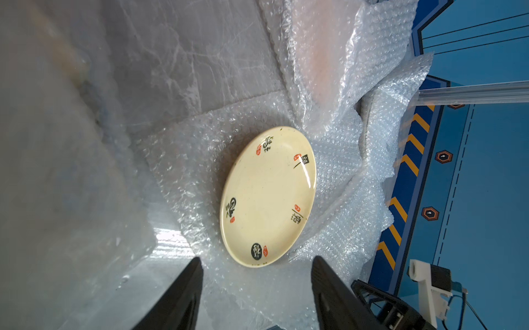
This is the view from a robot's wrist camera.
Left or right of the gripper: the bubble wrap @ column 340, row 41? right
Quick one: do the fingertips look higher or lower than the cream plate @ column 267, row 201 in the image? lower
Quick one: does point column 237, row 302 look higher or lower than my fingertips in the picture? lower
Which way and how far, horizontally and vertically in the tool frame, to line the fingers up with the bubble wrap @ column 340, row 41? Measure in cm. right 7.2 cm; up 10.3 cm
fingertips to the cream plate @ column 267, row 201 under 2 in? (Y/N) N
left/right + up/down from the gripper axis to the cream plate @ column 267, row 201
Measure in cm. right 1.1 cm; down 5.6 cm
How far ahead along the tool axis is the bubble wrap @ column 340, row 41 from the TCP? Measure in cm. 12.7 cm
